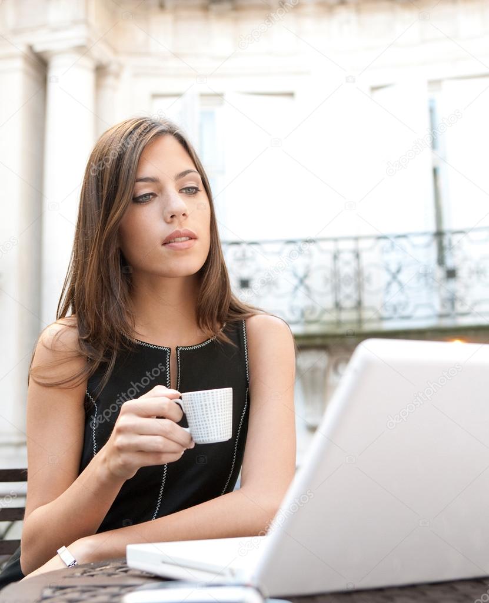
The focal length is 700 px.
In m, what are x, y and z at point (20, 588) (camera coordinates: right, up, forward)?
(-0.23, -0.30, 0.73)

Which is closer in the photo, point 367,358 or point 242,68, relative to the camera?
point 367,358

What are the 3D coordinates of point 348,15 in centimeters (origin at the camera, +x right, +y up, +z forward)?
(112, 310, 753)

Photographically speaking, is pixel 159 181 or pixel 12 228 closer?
pixel 159 181

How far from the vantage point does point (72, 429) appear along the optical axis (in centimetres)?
147

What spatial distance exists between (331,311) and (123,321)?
5928 millimetres

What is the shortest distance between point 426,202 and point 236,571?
7.17m

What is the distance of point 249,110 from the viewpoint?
7.57m

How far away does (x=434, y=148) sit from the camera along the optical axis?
7.58 meters

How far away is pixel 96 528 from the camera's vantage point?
124 cm

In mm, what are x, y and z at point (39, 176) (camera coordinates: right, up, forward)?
(-2054, 1245, 6953)

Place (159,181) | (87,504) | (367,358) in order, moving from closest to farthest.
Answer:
(367,358) → (87,504) → (159,181)

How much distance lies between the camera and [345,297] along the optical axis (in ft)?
24.2

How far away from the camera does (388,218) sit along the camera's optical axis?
7.43m

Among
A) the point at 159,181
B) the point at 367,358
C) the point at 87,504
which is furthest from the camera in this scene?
the point at 159,181

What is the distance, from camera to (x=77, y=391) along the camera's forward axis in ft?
4.90

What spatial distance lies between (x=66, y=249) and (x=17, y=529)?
8.61 feet

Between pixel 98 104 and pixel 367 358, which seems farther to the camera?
pixel 98 104

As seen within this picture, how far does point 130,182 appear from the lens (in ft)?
4.97

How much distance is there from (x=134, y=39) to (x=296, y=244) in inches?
110

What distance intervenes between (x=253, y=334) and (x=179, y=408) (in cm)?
73

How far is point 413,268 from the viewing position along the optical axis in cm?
734

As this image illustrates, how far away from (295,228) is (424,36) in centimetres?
247
